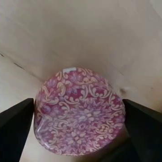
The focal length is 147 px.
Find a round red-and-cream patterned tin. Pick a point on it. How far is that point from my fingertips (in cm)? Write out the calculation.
Where the fingertips would meet: pixel (80, 105), depth ≈ 10.9 cm
Round red-and-cream patterned tin: pixel (77, 110), depth ≈ 8.7 cm
Forward = object depth - fingertip depth = 8.7 - 10.9 = -2.2 cm
Right of the fingertips ≈ -0.4 cm
Down from the fingertips ≈ -0.1 cm
Distance = √(forward² + right² + down²) = √((-2.2)² + (-0.4)² + (-0.1)²) = 2.2 cm
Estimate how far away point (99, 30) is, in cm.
10.2
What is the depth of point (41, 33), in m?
0.10
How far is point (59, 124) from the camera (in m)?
0.09
